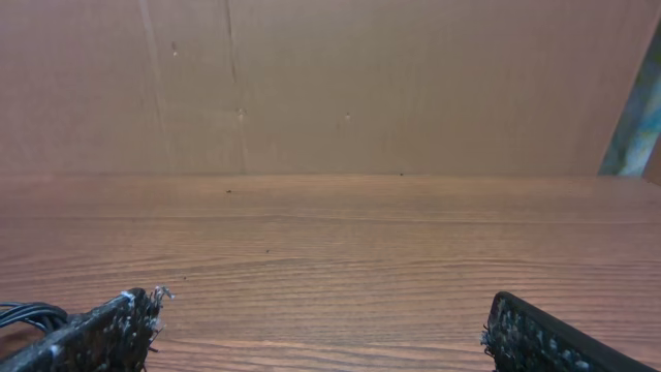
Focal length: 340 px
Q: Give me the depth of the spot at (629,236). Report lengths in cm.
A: 44.1 cm.
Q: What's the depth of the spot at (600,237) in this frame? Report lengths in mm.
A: 439 mm.
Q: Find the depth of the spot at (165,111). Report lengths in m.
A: 0.604 m.
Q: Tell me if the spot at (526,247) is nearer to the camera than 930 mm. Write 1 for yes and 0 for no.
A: 1
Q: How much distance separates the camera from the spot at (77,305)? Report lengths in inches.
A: 13.5 in.
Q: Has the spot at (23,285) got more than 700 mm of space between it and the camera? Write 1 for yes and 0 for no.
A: 0
